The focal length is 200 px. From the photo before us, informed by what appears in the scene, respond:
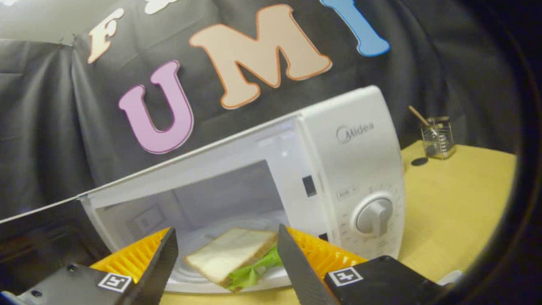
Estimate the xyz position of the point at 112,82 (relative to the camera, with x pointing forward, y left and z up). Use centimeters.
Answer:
(53.5, 60.0, 31.9)

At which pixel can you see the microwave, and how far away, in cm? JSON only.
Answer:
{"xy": [352, 168], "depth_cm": 15.3}

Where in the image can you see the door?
[14,232]

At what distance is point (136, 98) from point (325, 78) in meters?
0.629

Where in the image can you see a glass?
(437, 138)

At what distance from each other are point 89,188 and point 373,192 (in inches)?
38.26

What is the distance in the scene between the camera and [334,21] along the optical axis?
1.582 ft

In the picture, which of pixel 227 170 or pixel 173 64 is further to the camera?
pixel 173 64

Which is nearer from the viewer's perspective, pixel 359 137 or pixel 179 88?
pixel 359 137

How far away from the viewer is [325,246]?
0.374ft

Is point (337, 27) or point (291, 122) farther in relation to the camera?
point (337, 27)

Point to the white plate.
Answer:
(185, 269)

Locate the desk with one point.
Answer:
(463, 199)

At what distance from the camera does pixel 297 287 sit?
0.299 ft

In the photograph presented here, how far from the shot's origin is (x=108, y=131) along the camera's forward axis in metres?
0.564

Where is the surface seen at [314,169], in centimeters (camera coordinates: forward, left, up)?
(15.3, -3.5, -1.5)

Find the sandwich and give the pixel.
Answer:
(232,254)

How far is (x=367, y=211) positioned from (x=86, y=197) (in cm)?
36.2

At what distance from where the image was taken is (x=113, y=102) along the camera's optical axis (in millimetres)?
546

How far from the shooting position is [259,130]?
0.174m

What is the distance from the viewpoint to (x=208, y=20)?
0.493m

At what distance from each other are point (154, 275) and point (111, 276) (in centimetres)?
2.8

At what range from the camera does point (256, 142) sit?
0.576 feet
